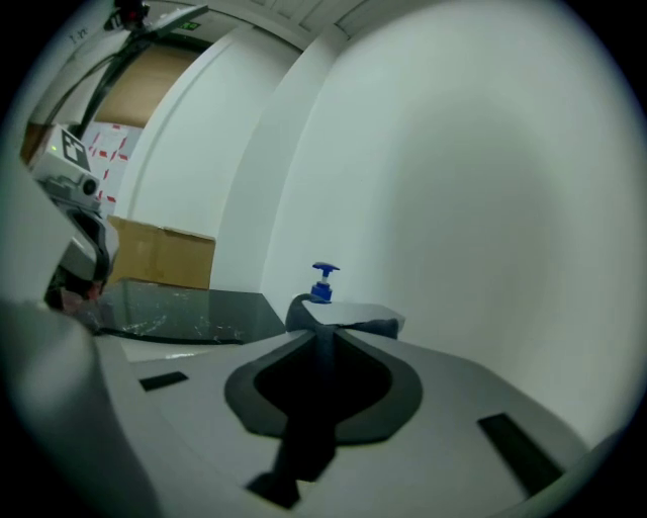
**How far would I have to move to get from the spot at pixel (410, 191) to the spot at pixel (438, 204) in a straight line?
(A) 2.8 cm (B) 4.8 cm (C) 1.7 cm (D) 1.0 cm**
(B) 4.8 cm

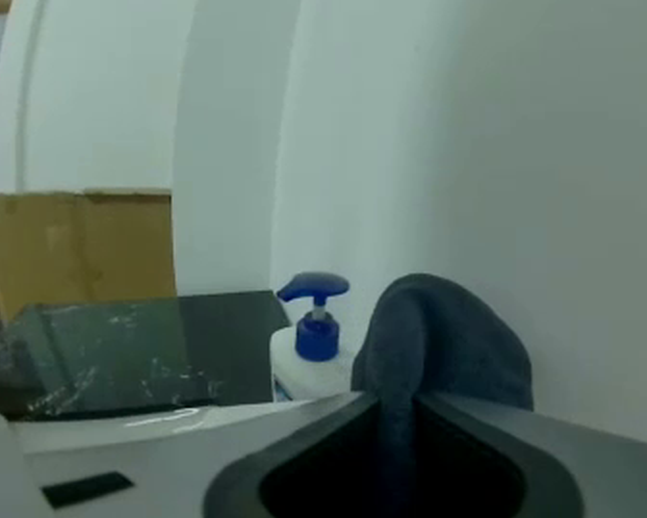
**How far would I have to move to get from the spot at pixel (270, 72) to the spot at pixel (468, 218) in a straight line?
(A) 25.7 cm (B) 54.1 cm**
(B) 54.1 cm

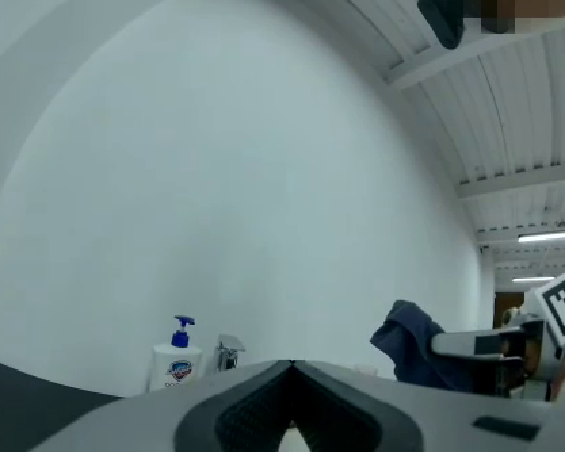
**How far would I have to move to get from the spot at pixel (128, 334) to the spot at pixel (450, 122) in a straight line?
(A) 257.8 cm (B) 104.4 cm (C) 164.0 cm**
(A) 257.8 cm

